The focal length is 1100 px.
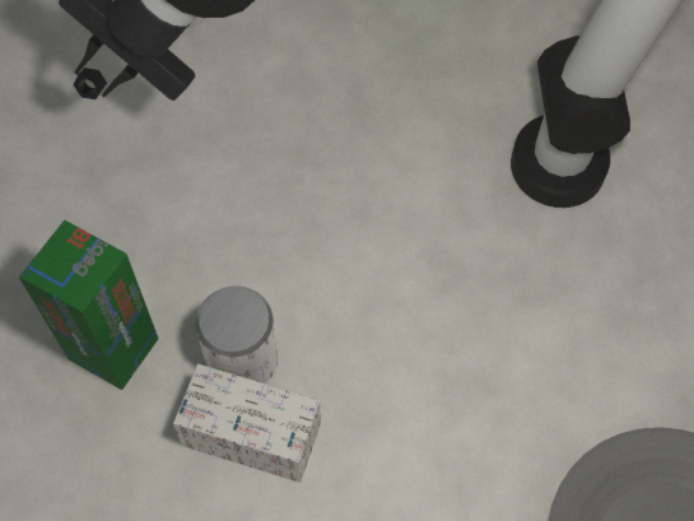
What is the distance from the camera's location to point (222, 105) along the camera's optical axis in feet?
4.23

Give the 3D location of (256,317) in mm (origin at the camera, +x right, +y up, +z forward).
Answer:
(-86, -55, 1050)

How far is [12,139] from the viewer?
1.26 meters

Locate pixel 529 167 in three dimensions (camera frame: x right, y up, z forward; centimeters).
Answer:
(20.3, 10.4, 121.6)

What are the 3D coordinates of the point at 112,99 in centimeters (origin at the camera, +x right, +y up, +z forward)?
(-27.4, 18.8, 129.0)

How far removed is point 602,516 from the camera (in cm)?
107.5

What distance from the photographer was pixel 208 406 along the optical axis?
1048 millimetres

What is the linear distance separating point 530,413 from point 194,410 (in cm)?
34.4

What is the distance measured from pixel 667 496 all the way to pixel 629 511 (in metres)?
0.04

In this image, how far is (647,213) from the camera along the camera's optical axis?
1231 millimetres

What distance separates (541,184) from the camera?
3.958 feet

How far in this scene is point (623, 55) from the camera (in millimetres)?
1015

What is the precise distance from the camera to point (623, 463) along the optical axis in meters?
1.09

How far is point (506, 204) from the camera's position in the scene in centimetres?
123.4
